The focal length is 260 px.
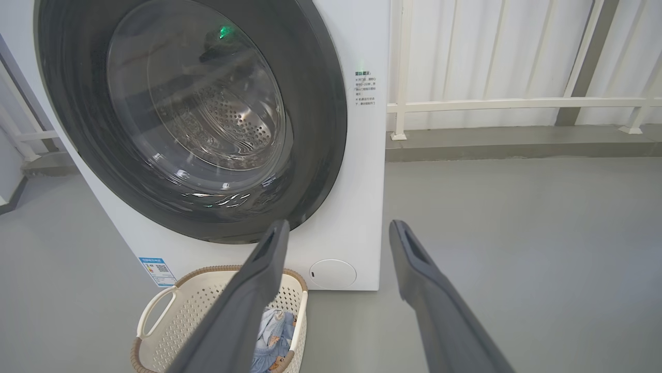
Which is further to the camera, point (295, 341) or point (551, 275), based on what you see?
point (551, 275)

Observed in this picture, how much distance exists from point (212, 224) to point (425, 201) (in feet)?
2.256

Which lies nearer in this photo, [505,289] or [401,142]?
[505,289]

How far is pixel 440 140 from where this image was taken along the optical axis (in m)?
1.187

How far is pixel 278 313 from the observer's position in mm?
480

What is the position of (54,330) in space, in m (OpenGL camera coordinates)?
(-0.644, -0.341, -0.561)

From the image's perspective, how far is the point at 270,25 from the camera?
28.6cm

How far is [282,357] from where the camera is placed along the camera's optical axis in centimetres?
43.4

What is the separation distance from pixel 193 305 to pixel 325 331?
27.5 centimetres

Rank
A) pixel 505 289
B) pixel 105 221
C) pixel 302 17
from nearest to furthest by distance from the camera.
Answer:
pixel 302 17 → pixel 505 289 → pixel 105 221

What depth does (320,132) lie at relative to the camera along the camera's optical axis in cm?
34.0

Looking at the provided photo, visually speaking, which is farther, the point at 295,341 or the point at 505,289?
the point at 505,289

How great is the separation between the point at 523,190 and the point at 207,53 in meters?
1.024

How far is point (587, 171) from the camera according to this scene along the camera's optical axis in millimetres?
950

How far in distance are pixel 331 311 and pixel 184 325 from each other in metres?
0.294

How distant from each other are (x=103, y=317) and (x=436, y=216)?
36.48 inches

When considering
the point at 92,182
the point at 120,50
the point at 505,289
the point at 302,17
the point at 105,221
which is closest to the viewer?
the point at 302,17

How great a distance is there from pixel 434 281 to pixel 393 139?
1.185 meters

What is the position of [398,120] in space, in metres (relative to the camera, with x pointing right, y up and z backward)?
(0.315, 0.289, -1.166)

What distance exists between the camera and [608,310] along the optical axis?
0.493 meters

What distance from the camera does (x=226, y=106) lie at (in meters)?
0.422

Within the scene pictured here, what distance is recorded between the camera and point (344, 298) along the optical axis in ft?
1.914

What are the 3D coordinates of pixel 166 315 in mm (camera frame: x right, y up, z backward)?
(-300, -241, -467)
